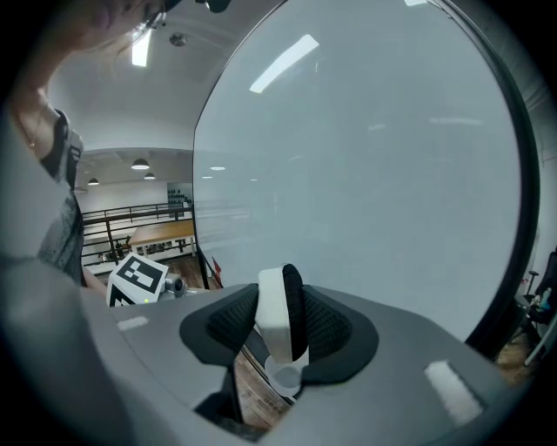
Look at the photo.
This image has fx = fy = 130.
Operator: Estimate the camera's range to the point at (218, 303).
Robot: Approx. 7.3 centimeters.
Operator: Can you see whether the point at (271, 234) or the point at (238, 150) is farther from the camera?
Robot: The point at (238, 150).
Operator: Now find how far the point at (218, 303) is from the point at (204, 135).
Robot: Approx. 68.7 centimeters.
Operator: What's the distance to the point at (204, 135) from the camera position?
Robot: Approx. 49.0 centimeters.
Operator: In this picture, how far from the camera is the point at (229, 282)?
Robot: Approx. 40.1 centimeters.
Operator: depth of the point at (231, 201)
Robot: Approx. 29.6 centimeters.
